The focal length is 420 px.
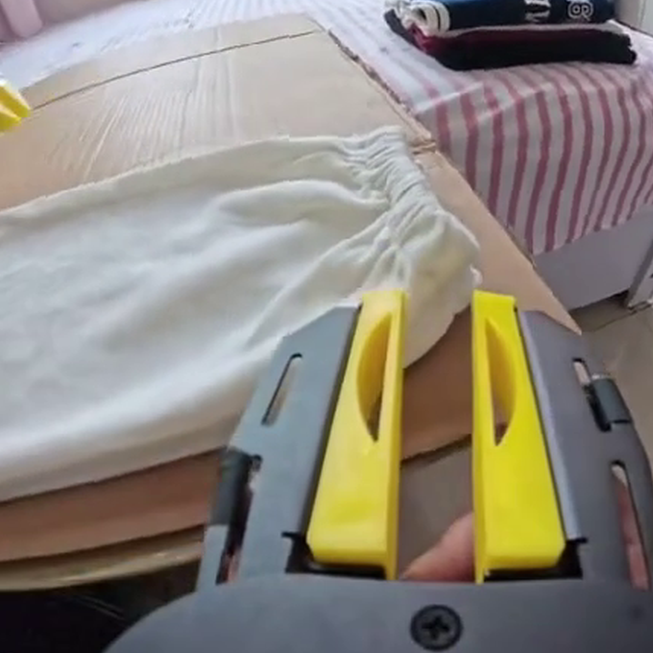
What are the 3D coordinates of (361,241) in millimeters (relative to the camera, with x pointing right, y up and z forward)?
(29, 74, 368)

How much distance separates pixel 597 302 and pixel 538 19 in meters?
1.040

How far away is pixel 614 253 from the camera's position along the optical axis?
3.461 ft

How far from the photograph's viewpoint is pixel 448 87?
647 millimetres

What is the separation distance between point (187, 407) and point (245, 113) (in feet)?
1.597

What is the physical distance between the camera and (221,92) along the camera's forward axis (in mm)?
684

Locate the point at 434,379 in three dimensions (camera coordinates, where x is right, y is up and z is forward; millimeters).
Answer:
(79, -40, 308)

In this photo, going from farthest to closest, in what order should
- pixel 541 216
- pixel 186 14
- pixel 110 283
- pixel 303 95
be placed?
1. pixel 186 14
2. pixel 541 216
3. pixel 303 95
4. pixel 110 283

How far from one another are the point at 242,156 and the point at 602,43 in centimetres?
84.7

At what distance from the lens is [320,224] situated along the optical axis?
0.390 m

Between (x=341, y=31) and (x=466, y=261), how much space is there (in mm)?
948

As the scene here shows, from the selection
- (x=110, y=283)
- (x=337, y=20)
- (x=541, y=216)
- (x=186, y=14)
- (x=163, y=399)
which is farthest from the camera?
(x=186, y=14)

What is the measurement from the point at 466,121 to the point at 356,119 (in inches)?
8.16

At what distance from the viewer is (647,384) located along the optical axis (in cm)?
109.5

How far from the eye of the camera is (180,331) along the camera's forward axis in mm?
353

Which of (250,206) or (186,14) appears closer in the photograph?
(250,206)

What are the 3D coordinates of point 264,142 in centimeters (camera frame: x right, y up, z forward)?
(-8.1, 21.3, 47.9)

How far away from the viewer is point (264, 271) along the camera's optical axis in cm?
37.0

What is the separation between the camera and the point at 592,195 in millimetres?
756

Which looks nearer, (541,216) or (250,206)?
(250,206)

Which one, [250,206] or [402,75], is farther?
[402,75]

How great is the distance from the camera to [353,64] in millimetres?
704

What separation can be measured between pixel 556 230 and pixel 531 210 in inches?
4.22
